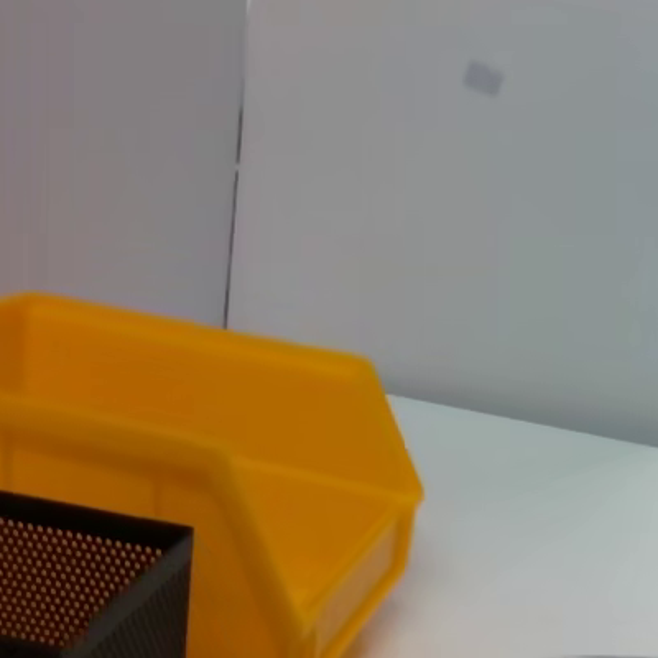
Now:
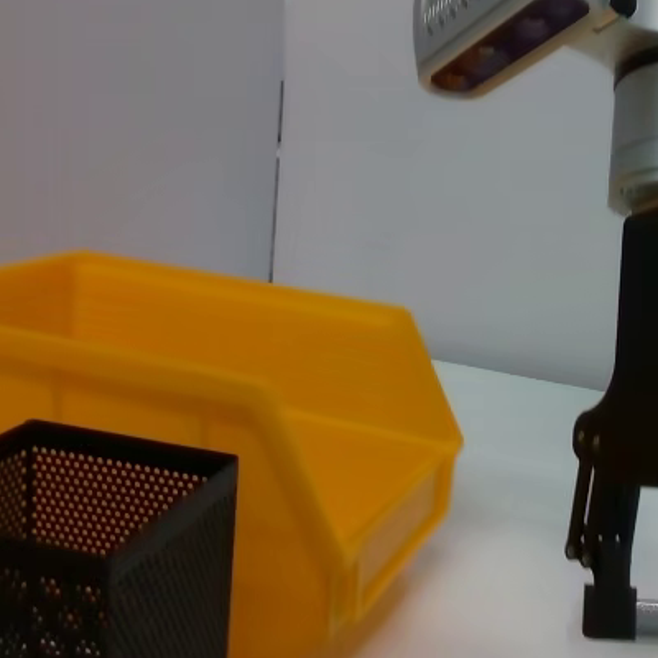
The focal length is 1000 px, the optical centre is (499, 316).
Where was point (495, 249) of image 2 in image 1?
[456, 284]
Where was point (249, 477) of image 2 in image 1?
[205, 544]
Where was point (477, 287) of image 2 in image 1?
[437, 322]
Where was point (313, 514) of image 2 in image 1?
[270, 580]
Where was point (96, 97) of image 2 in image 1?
[49, 133]
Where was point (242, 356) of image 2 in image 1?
[198, 405]
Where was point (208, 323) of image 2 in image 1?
[162, 371]
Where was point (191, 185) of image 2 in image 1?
[146, 219]
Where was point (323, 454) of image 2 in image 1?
[280, 506]
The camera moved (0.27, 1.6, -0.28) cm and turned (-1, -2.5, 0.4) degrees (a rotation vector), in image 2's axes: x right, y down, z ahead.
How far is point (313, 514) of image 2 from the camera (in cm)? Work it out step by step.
In image 1: (270, 580)
Lens distortion: small
With the camera's turn undone = (270, 580) rotated by (1, 2.5, -0.4) degrees = (318, 561)
Shift in y = 561 - 514 = 47 px
Pixels from centre = 561 - 316 = 245 px
Depth = (focal length * move down - pixels from centre * move ahead) / shift = (1000 * 1.6 - 245 * (-0.28)) / 47 = (1600 - (-68.6)) / 47 = 1668.6 / 47 = 35.5 cm
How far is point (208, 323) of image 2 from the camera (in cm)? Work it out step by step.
In image 1: (162, 371)
Lens distortion: small
With the camera's turn undone = (162, 371) rotated by (1, 2.5, -0.4) degrees = (210, 355)
Shift in y = 355 - 323 = 32 px
Pixels from centre = 355 - 316 = 39 px
Depth = (focal length * move down - pixels from centre * move ahead) / shift = (1000 * 1.6 - 39 * (-0.28)) / 32 = (1600 - (-10.92)) / 32 = 1610.92 / 32 = 50.3 cm
